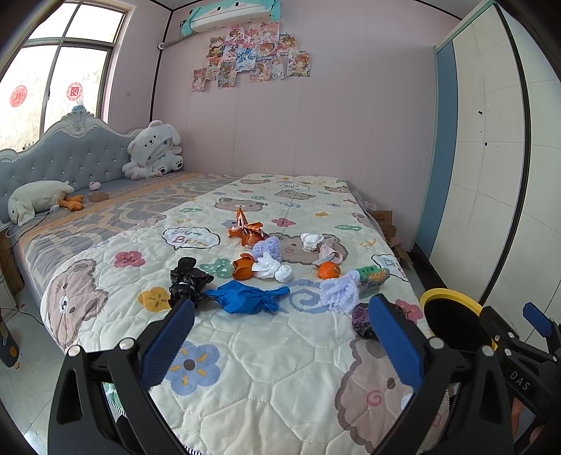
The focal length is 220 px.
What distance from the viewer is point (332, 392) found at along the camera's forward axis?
0.645 feet

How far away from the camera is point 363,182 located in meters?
1.727

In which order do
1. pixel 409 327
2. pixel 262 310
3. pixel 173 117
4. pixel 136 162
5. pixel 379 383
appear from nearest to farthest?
pixel 409 327 < pixel 379 383 < pixel 262 310 < pixel 136 162 < pixel 173 117

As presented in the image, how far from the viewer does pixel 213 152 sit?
6.424 feet

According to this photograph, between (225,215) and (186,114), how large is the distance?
5.950 ft

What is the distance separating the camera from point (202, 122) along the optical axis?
1856mm

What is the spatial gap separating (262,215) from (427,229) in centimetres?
146.8

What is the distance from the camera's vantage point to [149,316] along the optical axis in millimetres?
278

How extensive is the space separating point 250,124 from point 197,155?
2.169ft

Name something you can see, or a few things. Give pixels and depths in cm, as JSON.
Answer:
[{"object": "black bag", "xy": [187, 279], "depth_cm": 34.7}, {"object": "blue glove", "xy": [247, 295], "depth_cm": 31.4}, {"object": "pink cloth", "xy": [329, 252], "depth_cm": 51.0}, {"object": "bear-print quilt", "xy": [266, 367], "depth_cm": 22.7}, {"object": "orange foil wrapper", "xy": [245, 229], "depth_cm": 57.2}, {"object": "mandarin", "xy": [329, 270], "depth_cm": 43.5}]

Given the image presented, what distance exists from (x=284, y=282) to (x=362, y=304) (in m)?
0.165

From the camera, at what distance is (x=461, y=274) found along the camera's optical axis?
92.7 cm

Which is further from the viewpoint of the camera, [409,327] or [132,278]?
[132,278]

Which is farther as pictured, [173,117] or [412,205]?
[173,117]

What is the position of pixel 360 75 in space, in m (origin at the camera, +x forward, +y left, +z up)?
(1.354, -0.679, 1.388)

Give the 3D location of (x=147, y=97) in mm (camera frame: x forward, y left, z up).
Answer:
(1761, 1566, 1659)

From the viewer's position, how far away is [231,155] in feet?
6.325

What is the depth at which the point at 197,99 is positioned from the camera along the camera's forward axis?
1.768 metres
